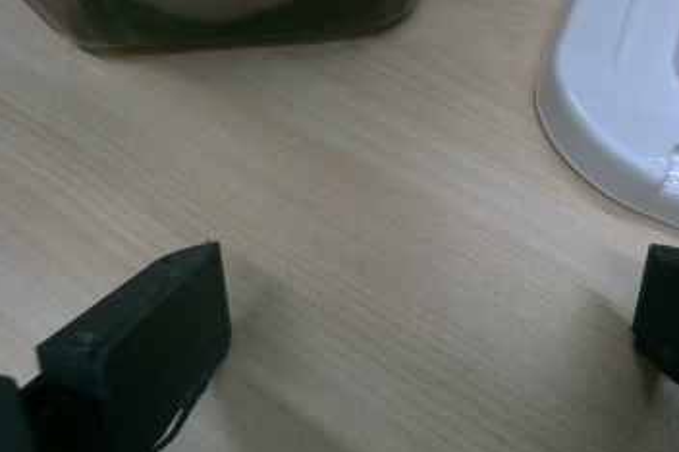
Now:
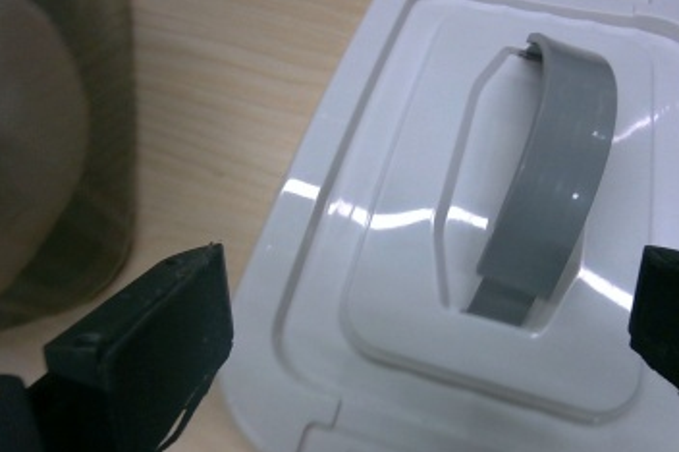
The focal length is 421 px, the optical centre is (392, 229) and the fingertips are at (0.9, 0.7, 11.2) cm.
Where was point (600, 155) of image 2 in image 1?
out of view
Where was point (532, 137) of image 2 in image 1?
out of view
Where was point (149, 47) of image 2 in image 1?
out of view
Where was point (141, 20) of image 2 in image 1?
out of view
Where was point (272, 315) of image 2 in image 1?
[611, 43]
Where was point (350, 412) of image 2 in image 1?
out of view
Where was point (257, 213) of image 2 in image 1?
out of view
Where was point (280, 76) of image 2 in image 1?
out of view
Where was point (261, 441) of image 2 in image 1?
[626, 151]
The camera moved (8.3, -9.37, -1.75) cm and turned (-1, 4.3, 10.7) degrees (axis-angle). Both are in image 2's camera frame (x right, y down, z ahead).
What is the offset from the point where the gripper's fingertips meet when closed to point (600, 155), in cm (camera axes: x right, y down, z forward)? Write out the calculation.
In image 1: out of view, so can't triangulate
Depth by eye ≈ 12.5 cm
Right of the camera = (x - centre x) × depth / focal length = (600 - 392) × 12.5 / 421 = 6.2 cm
Down from the camera = (y - centre y) × depth / focal length = (155 - 229) × 12.5 / 421 = -2.2 cm
Offset = (right, down, depth) - fingertips = (6.2, -2.2, 12.5) - (0.9, 0.7, 11.2) = (5.3, -2.9, 1.3) cm
Between the fingers? no
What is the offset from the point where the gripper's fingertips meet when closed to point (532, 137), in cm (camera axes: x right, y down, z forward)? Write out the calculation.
In image 1: out of view, so can't triangulate
Depth by eye ≈ 12.7 cm
Right of the camera = (x - centre x) × depth / focal length = (532 - 392) × 12.7 / 421 = 4.2 cm
Down from the camera = (y - centre y) × depth / focal length = (137 - 229) × 12.7 / 421 = -2.8 cm
Offset = (right, down, depth) - fingertips = (4.2, -2.8, 12.7) - (0.9, 0.7, 11.2) = (3.3, -3.5, 1.5) cm
Between the fingers? no
